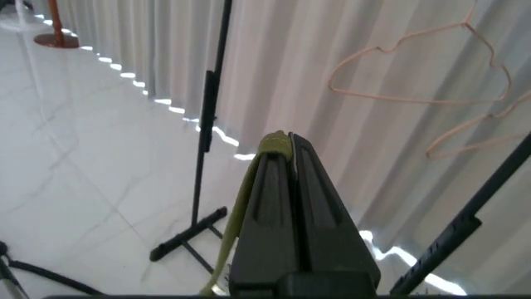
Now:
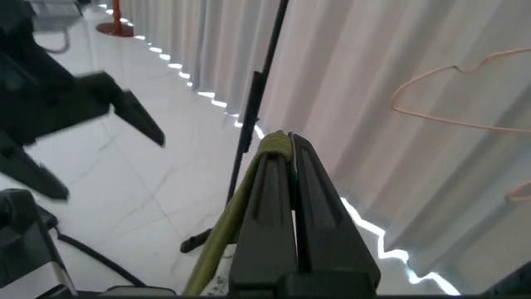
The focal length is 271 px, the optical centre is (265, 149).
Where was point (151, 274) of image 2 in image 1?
[120, 287]
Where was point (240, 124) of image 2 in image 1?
[200, 127]
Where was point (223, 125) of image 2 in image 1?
[183, 131]
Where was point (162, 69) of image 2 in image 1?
[114, 79]
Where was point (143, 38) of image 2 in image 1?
[91, 49]
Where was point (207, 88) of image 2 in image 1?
[163, 95]
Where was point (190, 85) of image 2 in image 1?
[146, 93]
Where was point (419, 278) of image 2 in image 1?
[383, 254]
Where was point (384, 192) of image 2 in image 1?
[344, 178]
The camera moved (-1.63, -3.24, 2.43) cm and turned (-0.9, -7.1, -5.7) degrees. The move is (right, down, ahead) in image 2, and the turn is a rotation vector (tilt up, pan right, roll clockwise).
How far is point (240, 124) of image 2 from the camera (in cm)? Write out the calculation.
In image 1: (200, 127)
Lens distortion: small
With the camera's turn undone = (200, 127) rotated by (0.9, 7.1, 5.7) degrees = (237, 119)
Shift in y = 119 − 124 = -5 px, too small to triangulate
Depth ≈ 185.4 cm
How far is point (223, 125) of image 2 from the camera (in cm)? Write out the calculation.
In image 1: (183, 131)
Lens distortion: small
With the camera's turn undone = (183, 131) rotated by (0.9, 7.1, 5.7) degrees = (221, 121)
Shift in y = 121 − 125 = -4 px, too small to triangulate
Depth ≈ 181.8 cm
